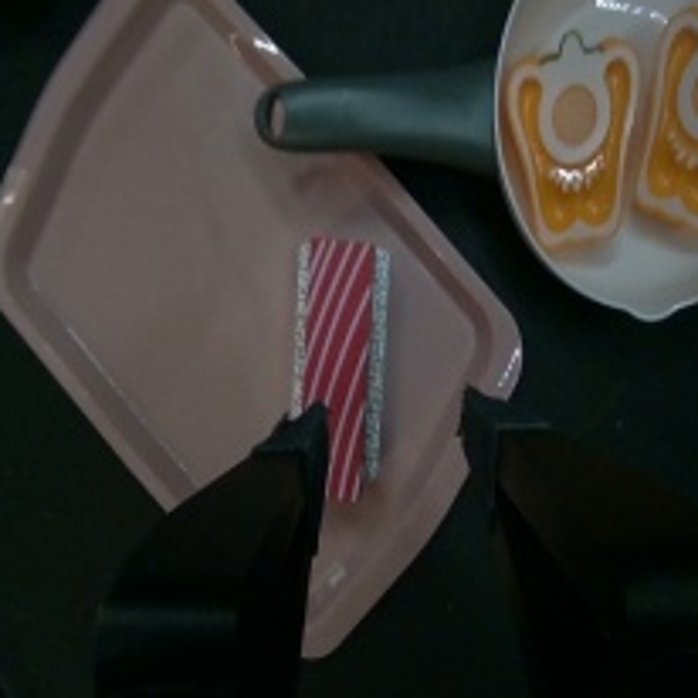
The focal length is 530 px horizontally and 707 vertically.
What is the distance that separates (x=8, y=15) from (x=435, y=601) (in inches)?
11.43

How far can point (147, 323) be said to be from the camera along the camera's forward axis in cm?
25.2

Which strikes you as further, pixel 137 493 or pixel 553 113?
pixel 137 493

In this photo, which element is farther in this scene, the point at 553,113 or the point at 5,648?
the point at 5,648

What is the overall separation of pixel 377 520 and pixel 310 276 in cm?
9.0

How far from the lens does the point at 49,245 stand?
0.261 meters

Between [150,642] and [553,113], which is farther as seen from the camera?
[553,113]

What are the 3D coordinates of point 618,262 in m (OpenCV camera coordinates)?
(0.104, -0.025, 0.200)

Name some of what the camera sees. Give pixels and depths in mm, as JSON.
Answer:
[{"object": "small pan", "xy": [645, 113], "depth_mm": 192}, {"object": "pink tray", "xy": [137, 249], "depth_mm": 252}, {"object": "salmon sushi", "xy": [347, 323], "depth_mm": 215}]

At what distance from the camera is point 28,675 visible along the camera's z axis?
27.9 cm

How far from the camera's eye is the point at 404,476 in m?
0.239

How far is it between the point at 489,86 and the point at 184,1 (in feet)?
0.467

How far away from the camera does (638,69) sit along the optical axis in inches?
7.52

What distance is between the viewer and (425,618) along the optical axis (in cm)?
24.5

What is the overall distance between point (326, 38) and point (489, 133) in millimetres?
84

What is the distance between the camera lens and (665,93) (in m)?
0.186

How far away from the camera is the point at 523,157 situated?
19.5 cm

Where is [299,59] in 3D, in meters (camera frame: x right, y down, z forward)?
(-0.021, -0.095, 0.234)
